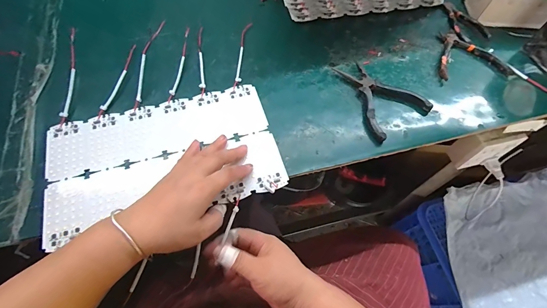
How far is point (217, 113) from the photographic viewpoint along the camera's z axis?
44.9cm

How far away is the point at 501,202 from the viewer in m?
0.809

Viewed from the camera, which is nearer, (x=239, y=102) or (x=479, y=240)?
(x=239, y=102)

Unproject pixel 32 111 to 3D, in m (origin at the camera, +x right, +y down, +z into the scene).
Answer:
(-0.349, -0.062, 0.435)

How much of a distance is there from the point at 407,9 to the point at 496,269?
65.8 centimetres

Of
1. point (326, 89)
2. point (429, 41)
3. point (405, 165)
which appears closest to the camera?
point (326, 89)

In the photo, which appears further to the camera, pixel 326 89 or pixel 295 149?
pixel 326 89

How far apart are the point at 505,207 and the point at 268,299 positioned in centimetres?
78.6

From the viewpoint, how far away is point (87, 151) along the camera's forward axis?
408mm

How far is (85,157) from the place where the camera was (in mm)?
404

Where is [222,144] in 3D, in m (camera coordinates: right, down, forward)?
(-0.070, -0.013, 0.408)

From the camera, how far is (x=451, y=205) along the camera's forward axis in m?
0.771

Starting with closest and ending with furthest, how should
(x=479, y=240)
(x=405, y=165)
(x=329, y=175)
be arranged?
(x=479, y=240) < (x=405, y=165) < (x=329, y=175)

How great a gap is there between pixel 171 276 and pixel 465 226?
725 mm

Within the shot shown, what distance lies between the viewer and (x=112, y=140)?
41.8cm

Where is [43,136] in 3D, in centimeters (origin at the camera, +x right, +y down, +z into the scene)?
(-31.7, -2.4, 41.4)

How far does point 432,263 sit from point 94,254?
2.653ft

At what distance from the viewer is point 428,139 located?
1.441ft

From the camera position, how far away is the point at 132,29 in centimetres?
53.3

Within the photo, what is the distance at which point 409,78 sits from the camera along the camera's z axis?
1.609 feet

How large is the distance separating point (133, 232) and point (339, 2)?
49.1 centimetres

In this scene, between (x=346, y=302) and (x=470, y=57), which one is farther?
(x=470, y=57)

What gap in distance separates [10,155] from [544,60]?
32.94 inches
